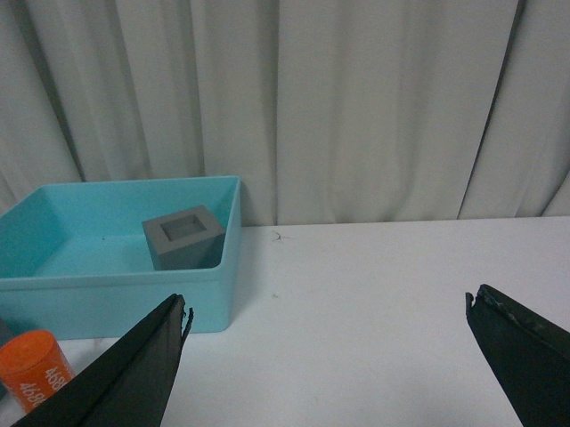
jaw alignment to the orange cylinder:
left 223 millimetres, down 191 millimetres
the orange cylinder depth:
299 millimetres
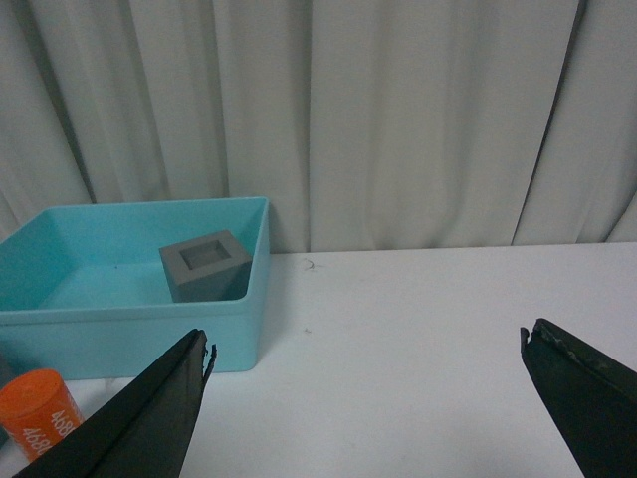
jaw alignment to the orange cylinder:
left 221 millimetres, down 194 millimetres
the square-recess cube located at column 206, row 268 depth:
446 millimetres
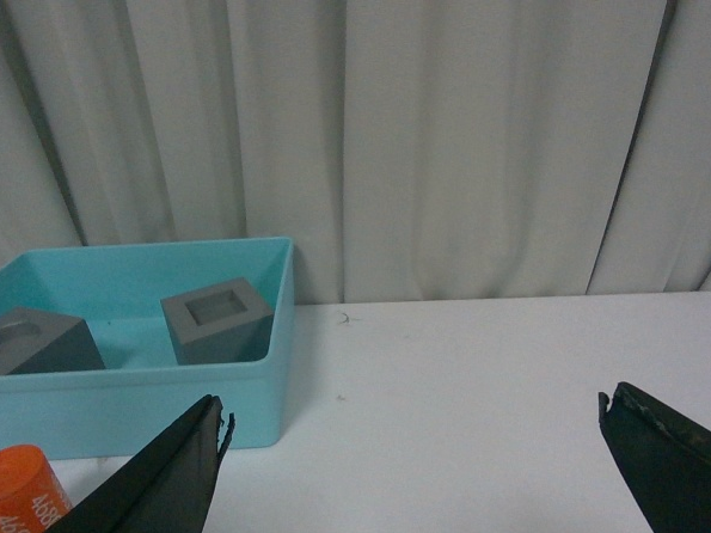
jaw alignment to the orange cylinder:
left 223 millimetres, down 195 millimetres
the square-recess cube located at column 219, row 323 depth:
444 millimetres
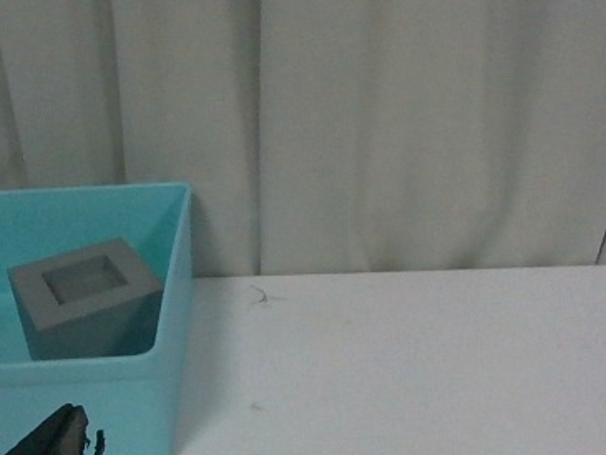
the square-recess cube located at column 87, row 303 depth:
446 millimetres
